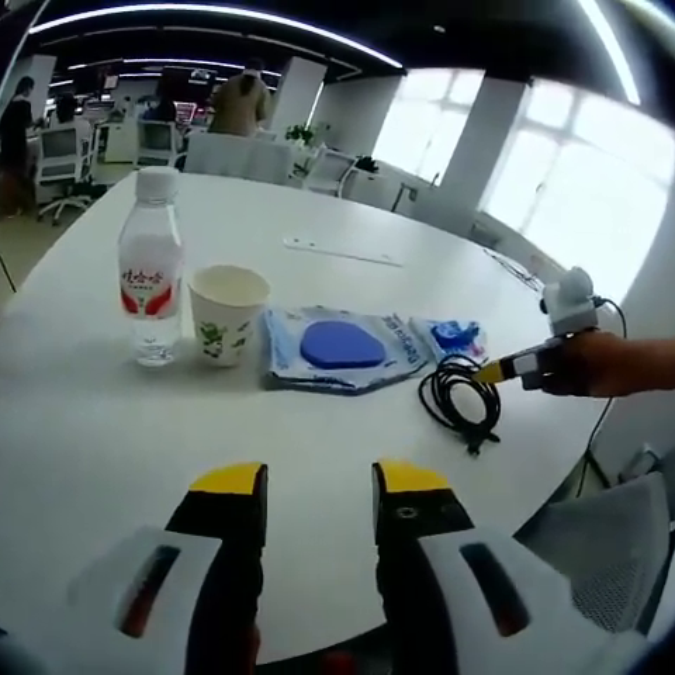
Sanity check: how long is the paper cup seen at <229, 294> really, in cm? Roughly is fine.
9

